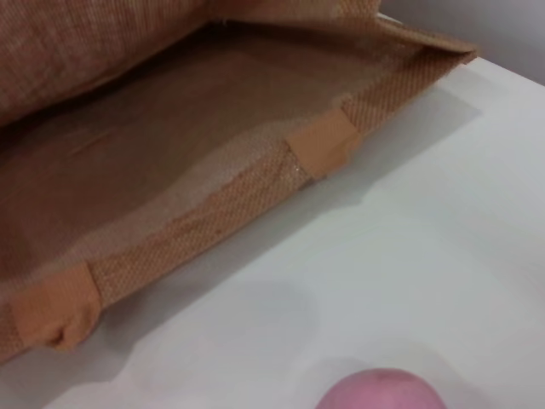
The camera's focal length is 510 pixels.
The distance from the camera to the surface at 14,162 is 33.8 cm.
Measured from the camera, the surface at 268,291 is 26.6 cm away.
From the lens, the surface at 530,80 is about 37.2 cm away.
